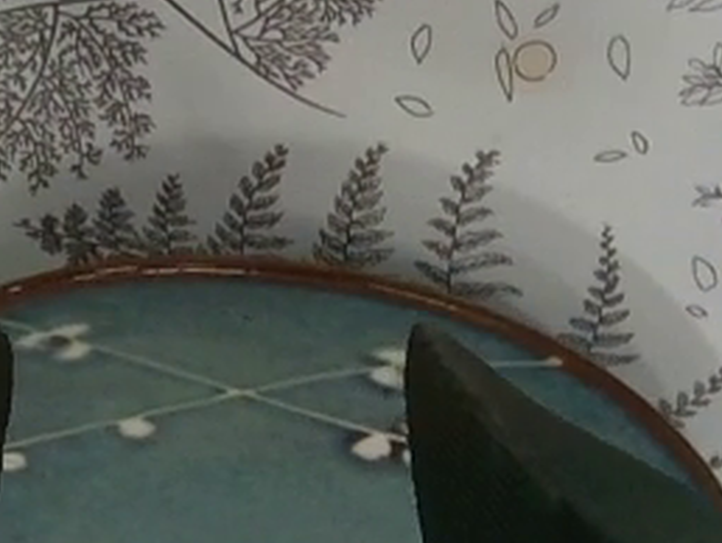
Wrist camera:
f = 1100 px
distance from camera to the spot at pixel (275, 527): 25 cm
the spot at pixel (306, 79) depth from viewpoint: 19 cm
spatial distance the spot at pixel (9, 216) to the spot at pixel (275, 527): 9 cm
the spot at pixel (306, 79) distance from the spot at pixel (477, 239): 5 cm
